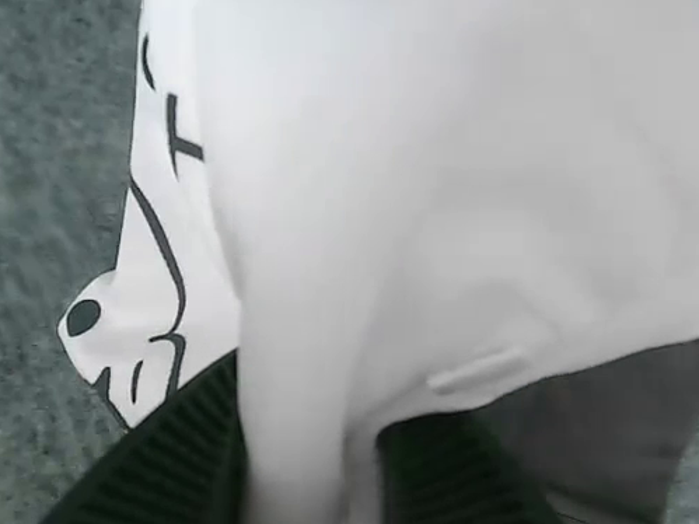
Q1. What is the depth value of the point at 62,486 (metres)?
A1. 0.217 m

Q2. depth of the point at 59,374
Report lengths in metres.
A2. 0.207 m

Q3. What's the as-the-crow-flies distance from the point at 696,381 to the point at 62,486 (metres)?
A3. 0.215 m

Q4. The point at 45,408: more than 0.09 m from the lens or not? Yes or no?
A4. yes

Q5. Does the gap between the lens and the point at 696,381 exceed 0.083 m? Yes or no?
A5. yes

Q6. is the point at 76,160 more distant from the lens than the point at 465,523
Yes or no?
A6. yes

